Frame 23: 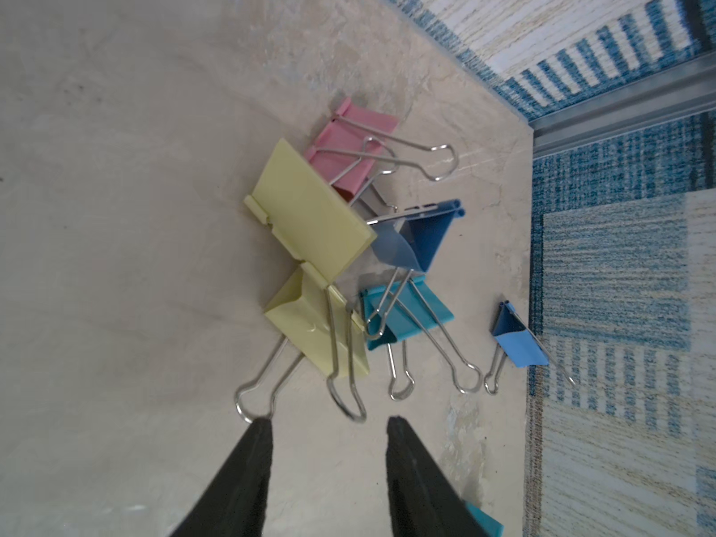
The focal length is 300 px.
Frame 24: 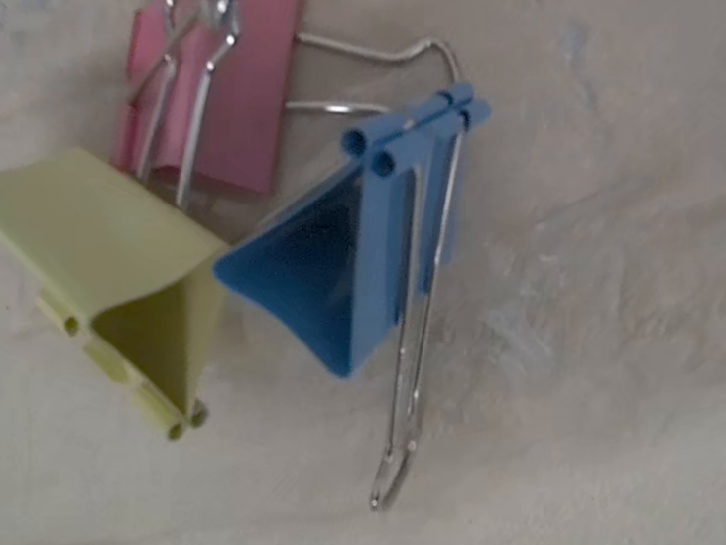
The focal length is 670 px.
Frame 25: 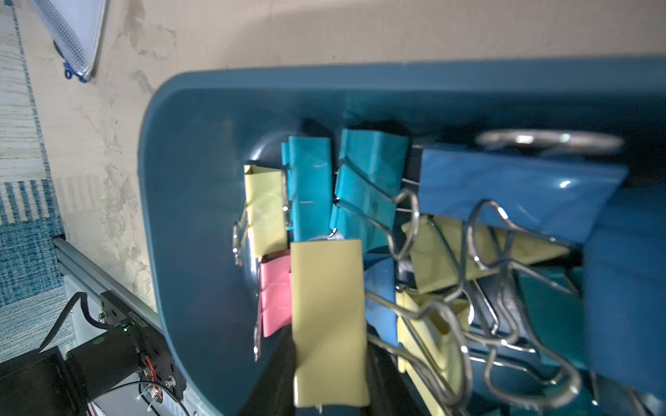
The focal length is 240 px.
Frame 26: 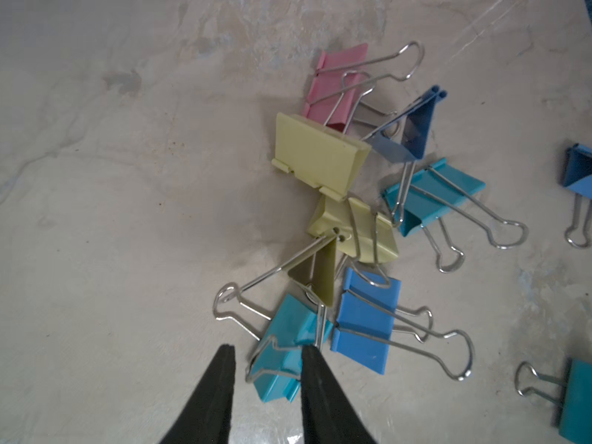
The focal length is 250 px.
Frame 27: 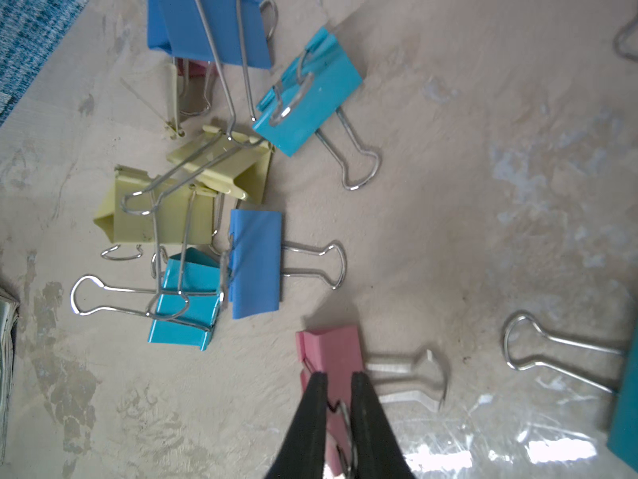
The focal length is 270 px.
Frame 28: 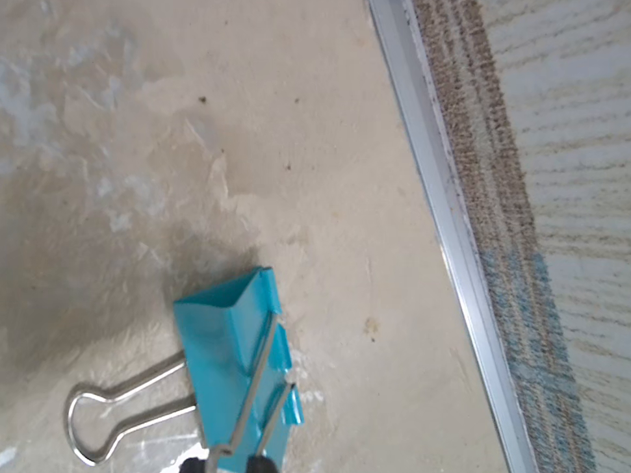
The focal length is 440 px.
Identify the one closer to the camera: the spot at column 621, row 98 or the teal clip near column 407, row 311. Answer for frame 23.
the teal clip near column 407, row 311
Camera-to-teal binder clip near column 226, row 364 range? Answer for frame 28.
12.2cm
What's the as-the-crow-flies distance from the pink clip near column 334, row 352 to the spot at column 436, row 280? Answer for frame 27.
5.7cm
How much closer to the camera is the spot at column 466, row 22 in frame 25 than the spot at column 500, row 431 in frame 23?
17.7cm
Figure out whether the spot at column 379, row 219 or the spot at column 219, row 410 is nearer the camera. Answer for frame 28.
the spot at column 219, row 410
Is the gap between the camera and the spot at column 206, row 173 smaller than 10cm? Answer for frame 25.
no
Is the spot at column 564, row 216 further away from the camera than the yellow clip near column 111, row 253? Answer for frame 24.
yes
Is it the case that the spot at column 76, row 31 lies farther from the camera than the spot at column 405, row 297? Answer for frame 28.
no
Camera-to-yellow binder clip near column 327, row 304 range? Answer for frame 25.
8.3cm
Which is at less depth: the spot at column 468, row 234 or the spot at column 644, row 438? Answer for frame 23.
the spot at column 468, row 234
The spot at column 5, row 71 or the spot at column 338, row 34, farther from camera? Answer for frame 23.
the spot at column 338, row 34
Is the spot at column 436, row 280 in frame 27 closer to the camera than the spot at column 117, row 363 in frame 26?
yes
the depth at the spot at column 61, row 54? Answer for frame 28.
10.6cm
